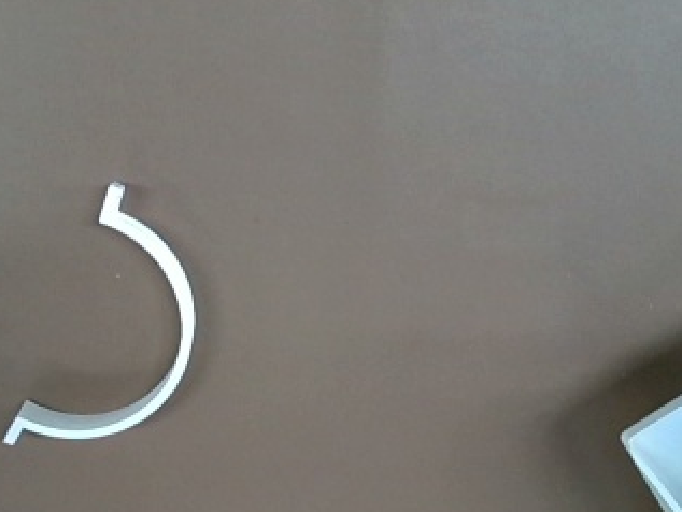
In camera coordinates, the white curved strip at (x=188, y=317) has a depth of 21.8 in.
A straight line from the surface at (x=168, y=211) to the white curved strip at (x=188, y=317) would be 2.8 in long.
A string stretched from the surface at (x=502, y=44) to the surface at (x=435, y=259) would measure 5.7 in.
The scene depth at the surface at (x=168, y=211) is 21.6 in.
The estimated depth of the surface at (x=381, y=508) from the camera is 23.9 in.
Relative to the camera, the surface at (x=263, y=138) sits at a depth of 21.6 in.
From the viewpoint of this photo, the surface at (x=579, y=136) is 22.5 in away.
